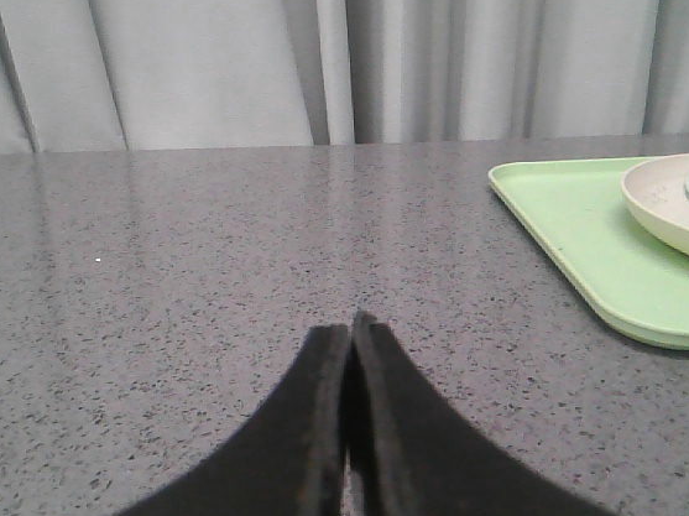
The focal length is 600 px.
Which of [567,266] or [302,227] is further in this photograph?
[302,227]

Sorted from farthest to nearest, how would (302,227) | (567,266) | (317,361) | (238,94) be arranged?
(238,94), (302,227), (567,266), (317,361)

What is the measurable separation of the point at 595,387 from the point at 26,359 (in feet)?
0.835

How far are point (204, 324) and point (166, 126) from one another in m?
0.380

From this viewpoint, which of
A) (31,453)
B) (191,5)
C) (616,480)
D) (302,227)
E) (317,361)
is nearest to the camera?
(317,361)

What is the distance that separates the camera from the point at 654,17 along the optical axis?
23.52 inches

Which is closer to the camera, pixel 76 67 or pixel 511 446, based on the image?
pixel 511 446

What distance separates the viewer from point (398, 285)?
0.344 m

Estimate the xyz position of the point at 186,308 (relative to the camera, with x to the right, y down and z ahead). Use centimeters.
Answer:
(-8.4, 2.7, 32.7)

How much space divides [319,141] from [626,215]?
0.335 m

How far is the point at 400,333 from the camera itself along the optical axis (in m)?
0.297

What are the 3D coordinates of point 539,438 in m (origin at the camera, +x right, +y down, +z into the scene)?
(0.072, 0.067, 0.229)

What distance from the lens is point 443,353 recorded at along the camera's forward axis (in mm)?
280

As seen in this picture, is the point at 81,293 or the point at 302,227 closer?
the point at 81,293

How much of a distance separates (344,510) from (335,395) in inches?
5.72

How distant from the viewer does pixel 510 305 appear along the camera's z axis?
1.047 ft

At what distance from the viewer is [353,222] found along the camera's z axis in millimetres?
435

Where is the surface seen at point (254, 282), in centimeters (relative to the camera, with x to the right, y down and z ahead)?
(-5.2, 1.4, 35.1)

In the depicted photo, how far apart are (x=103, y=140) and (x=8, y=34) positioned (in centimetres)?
12.8

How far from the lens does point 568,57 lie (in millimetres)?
624

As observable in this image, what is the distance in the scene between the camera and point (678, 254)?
363mm

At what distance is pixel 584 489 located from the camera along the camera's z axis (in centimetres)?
20.8

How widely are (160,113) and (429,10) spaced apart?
0.297m
